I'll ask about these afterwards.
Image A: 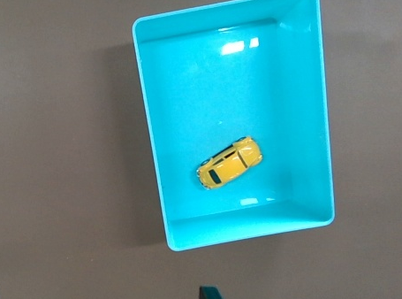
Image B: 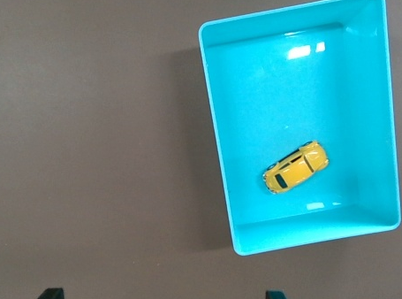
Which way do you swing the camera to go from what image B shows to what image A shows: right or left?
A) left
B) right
B

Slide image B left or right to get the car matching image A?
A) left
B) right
A

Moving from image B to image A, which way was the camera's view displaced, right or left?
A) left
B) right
B

